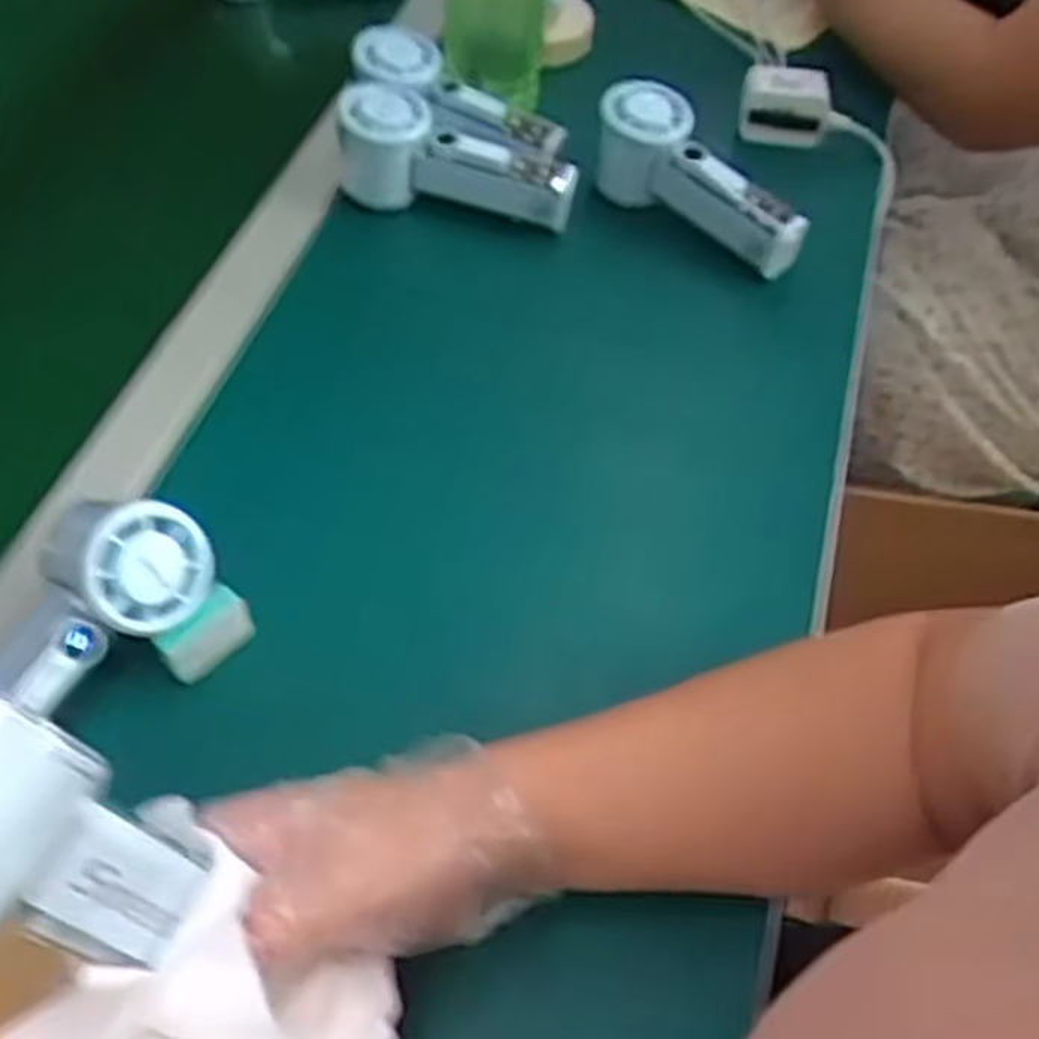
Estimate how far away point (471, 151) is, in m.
0.704
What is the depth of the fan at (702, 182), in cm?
73.0
